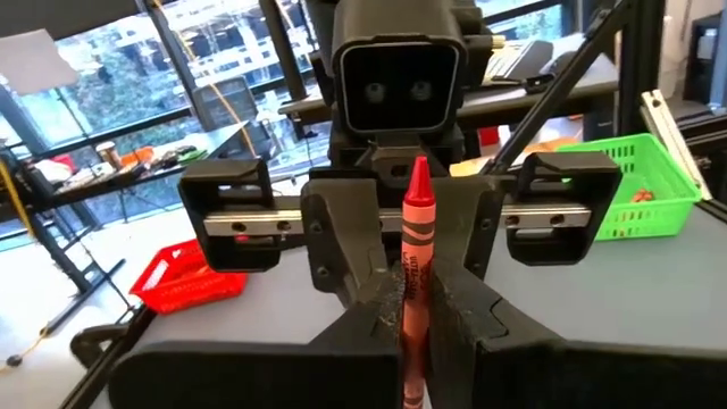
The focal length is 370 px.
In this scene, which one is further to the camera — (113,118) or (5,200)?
(113,118)

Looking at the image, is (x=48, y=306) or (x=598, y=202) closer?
(x=598, y=202)

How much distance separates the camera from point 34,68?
2.629 metres

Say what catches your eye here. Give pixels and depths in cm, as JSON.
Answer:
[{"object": "red crayon", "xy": [415, 273], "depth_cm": 9.0}]

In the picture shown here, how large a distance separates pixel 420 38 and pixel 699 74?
3050mm

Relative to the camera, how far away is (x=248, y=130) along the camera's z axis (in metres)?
2.463

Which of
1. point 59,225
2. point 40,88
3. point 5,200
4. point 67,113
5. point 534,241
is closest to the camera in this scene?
point 534,241

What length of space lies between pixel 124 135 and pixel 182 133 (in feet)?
1.640

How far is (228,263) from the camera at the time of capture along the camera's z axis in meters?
0.180

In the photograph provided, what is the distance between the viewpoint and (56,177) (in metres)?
1.942

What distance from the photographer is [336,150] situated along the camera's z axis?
171 mm

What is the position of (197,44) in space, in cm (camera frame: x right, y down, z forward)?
(-135.2, -129.8, 290.2)

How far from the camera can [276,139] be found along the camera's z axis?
3099mm

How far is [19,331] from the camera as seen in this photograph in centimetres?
231.0

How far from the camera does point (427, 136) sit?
0.560 feet

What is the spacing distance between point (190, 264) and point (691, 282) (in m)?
0.643

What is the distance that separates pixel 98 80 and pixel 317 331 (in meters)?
3.529

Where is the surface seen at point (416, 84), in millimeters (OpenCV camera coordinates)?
(20, -50, 148)
